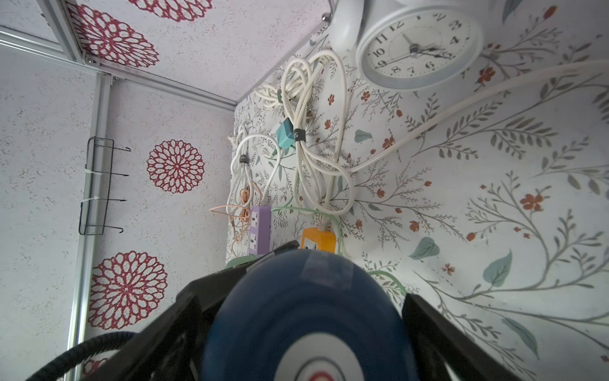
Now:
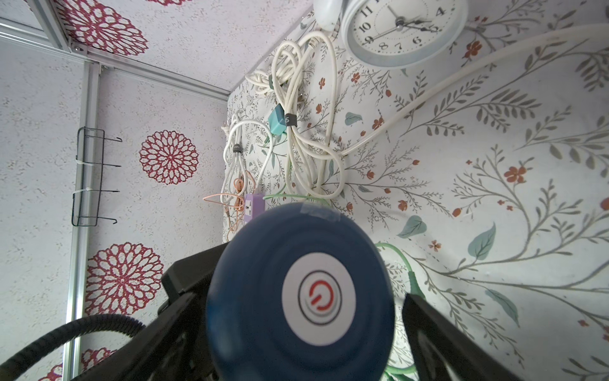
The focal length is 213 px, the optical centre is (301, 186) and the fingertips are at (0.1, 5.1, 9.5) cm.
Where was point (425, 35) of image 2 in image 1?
[438, 60]
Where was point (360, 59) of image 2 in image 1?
[372, 80]
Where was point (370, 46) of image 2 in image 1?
[383, 69]
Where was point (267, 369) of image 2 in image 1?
out of view
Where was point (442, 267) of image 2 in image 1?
[455, 291]
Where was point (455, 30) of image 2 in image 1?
[469, 58]
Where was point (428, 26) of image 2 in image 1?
[441, 53]
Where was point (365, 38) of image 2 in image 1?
[378, 62]
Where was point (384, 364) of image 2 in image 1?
out of view
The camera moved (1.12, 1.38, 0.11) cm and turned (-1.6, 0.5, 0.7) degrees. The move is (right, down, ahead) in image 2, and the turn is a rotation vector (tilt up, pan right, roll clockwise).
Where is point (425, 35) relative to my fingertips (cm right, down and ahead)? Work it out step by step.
Same point in image 1: (438, 60)
Lens distortion: small
With the camera's turn undone = (438, 60) rotated by (1.6, -0.5, -0.7) degrees = (436, 51)
Disparity in y = 51 - 35 = 16 px
Pixels from centre = 51 - 186 = -135 px
Depth = (focal length * move down - pixels from centre * move ahead) / disparity = (213 * 1.38 - (-135) * 0.11) / 16 = (293.94 - (-14.85)) / 16 = 308.79 / 16 = 19.3 cm
Right of the camera: about 11.2 cm
Down from the camera: about -12.8 cm
From the fingertips = (right, down, depth) - fingertips = (11.2, -12.8, 19.3) - (0.1, 5.1, 9.5) = (11.1, -17.9, 9.8) cm
Is that point where the fingertips would close? no
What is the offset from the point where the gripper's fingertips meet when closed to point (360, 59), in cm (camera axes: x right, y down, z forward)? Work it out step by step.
Same point in image 1: (372, 80)
Lens distortion: small, but non-square pixels can throw off triangulation
Estimated depth: about 22.9 cm
Right of the camera: about 6.3 cm
Down from the camera: about -12.7 cm
From the fingertips = (right, down, depth) - fingertips = (6.3, -12.7, 22.9) - (0.1, 5.1, 9.5) = (6.2, -17.8, 13.4) cm
Is that point where the fingertips would close? no
